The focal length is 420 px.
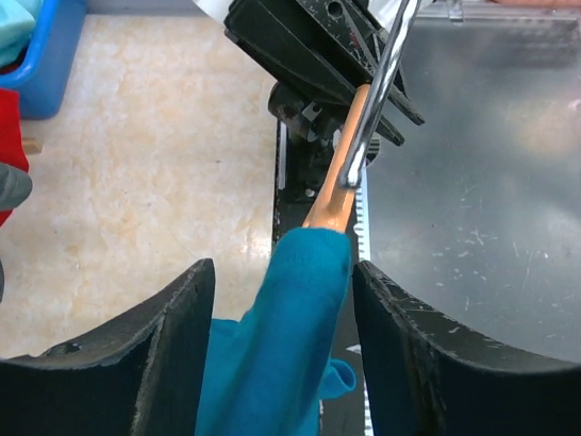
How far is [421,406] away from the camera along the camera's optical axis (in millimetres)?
77

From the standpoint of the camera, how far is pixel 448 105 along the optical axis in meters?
0.662

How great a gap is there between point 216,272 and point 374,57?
0.397 m

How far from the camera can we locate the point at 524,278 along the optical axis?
1.858 ft

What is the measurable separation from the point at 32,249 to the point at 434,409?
0.629 m

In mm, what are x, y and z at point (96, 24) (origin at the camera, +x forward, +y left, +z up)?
(710, 338, 336)

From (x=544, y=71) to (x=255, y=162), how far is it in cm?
50.3

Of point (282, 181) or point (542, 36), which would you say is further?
point (542, 36)

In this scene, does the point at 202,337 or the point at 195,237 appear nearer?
the point at 202,337

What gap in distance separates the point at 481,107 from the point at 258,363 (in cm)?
66.7

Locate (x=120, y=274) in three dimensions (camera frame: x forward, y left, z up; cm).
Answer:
(55.8, 23.1, -7.7)

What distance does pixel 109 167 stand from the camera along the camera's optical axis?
615 millimetres

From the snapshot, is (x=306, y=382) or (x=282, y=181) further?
(x=282, y=181)

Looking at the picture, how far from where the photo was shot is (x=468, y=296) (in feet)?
1.823

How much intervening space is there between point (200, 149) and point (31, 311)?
0.320 m

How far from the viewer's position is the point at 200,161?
623 millimetres

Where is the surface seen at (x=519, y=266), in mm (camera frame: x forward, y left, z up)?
(572, -314, -66)

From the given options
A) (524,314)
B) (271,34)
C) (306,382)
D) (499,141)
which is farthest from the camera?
(499,141)

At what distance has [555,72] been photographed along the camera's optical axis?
0.690m

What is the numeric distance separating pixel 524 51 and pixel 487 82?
0.097 meters

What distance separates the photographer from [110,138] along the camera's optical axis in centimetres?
63.2

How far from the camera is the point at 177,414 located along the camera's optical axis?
3.95 inches

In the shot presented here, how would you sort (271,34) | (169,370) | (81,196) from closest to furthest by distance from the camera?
(169,370) → (271,34) → (81,196)
